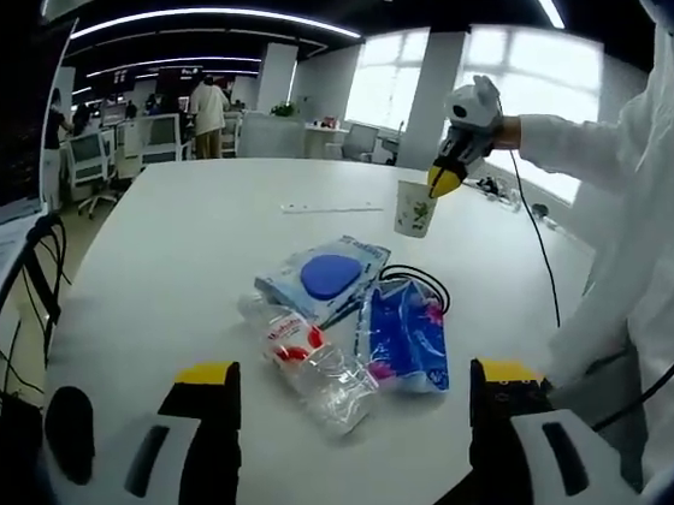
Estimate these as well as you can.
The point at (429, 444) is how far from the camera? 17.9 cm
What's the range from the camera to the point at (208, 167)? 81.8 cm
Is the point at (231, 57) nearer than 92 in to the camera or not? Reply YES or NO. NO
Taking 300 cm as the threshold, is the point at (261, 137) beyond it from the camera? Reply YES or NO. NO
